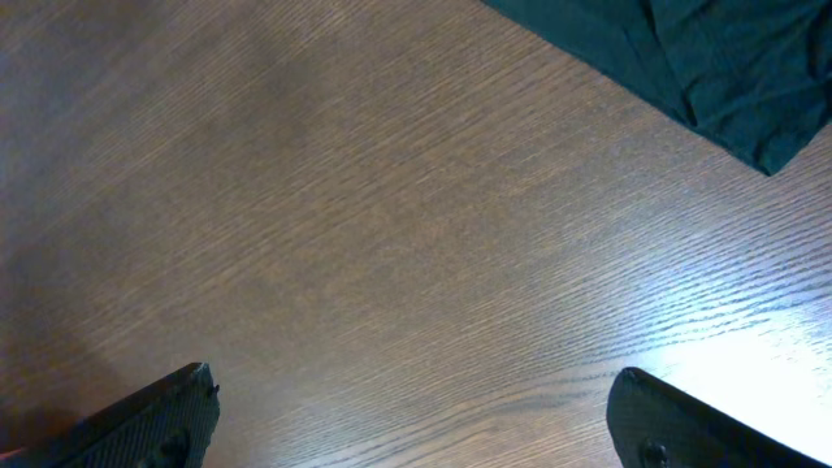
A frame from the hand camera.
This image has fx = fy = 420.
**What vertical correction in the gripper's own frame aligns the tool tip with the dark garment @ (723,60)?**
Up: 62 mm.

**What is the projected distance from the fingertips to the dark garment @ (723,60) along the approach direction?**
171 mm.

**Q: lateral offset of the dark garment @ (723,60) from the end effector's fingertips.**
Right: 165 mm.

